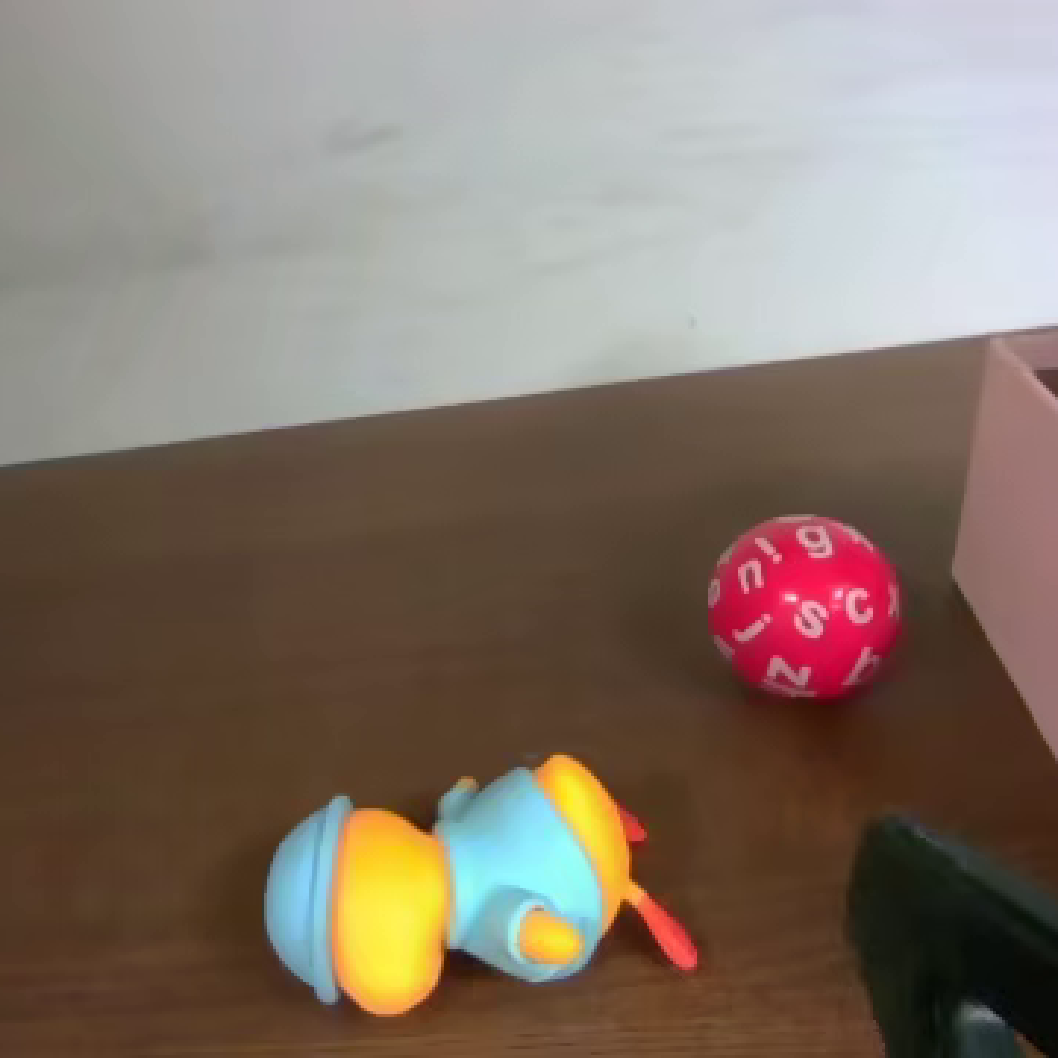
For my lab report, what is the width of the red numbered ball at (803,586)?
6.1 cm.

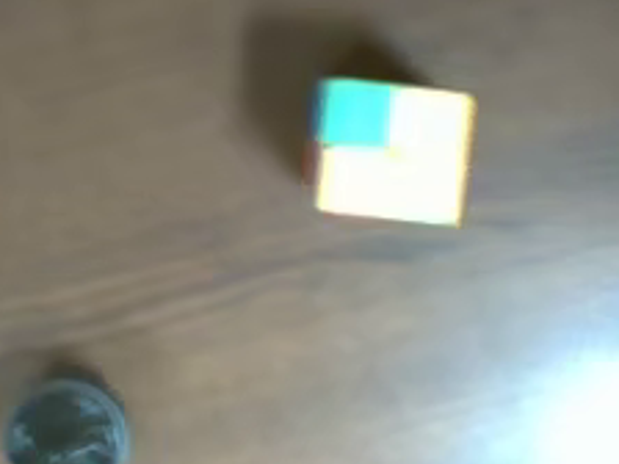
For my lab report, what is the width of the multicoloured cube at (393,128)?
5.7 cm.

